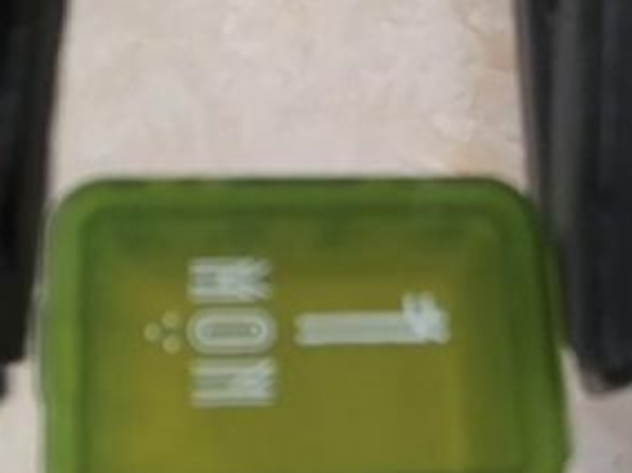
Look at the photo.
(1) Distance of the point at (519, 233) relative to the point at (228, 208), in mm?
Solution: 23 millimetres
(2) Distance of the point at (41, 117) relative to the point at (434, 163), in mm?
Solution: 191 millimetres
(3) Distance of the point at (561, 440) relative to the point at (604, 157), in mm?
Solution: 22 millimetres
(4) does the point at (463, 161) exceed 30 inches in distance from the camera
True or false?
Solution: False
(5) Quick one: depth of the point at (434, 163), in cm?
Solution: 29.9 centimetres
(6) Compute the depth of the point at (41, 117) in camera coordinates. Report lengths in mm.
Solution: 119 millimetres
